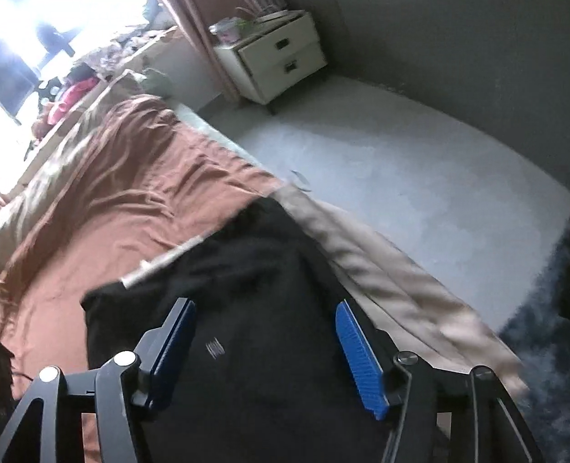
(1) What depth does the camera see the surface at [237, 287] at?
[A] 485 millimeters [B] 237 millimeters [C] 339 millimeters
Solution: [B]
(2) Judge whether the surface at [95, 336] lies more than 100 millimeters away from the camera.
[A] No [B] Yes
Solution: [B]
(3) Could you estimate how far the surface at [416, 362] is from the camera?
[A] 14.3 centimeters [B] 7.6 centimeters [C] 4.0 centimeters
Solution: [B]
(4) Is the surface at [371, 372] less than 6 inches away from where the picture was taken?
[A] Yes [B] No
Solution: [A]
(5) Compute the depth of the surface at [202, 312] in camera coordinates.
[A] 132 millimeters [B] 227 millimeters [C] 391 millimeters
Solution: [B]
